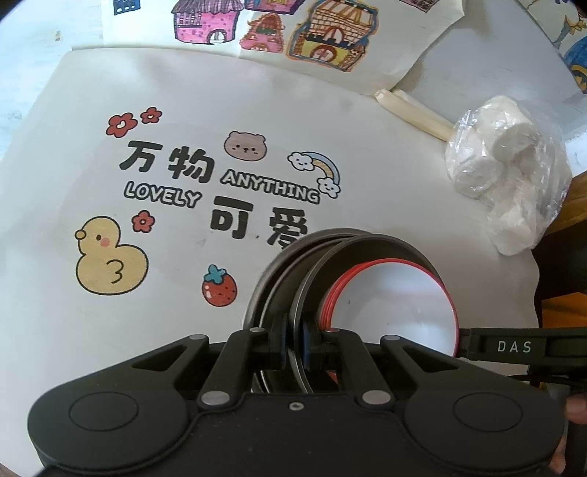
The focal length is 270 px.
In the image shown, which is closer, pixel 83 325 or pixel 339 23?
pixel 83 325

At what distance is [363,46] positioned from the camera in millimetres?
239

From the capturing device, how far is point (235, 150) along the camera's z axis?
0.756 feet

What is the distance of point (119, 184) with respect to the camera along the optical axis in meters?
0.19

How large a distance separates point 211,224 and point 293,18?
0.23 m

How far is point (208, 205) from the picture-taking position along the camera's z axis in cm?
21.1

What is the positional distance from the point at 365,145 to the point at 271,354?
0.844 ft

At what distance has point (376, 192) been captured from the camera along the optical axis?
268mm

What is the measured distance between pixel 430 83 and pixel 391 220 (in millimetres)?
204

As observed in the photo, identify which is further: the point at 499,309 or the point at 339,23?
the point at 499,309

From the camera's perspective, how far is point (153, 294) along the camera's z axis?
0.18 m

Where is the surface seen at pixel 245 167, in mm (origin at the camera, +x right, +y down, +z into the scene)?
(-44, -74, 230)

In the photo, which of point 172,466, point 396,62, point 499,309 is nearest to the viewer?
point 172,466

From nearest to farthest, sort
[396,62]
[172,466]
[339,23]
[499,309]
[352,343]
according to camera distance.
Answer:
[172,466] < [352,343] < [339,23] < [396,62] < [499,309]

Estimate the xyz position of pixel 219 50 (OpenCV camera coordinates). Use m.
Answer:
(-0.091, -0.240, 0.252)

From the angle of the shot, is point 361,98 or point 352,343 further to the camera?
point 361,98

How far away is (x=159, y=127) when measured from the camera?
0.696ft

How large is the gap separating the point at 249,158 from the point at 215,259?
0.10 m

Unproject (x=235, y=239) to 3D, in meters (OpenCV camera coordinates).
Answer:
(-0.047, -0.010, 0.211)

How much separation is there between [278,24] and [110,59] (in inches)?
8.00

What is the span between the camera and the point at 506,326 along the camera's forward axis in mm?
292

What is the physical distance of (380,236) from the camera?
17.0cm

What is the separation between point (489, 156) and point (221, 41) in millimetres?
344
